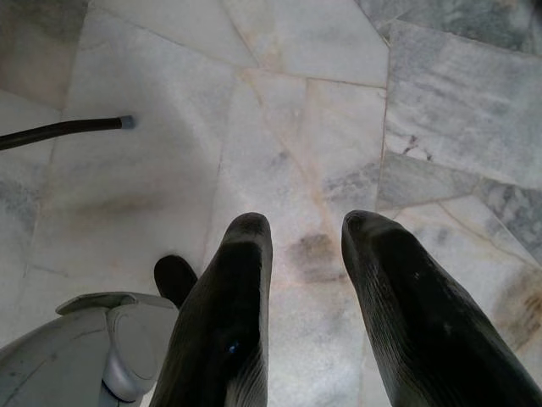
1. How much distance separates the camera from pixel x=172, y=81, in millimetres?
approximately 700 mm
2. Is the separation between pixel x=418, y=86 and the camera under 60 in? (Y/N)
Y
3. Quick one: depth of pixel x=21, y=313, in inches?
approximately 24.7 in
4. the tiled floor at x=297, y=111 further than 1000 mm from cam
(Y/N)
N
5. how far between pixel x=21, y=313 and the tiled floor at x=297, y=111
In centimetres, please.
approximately 65.4 cm
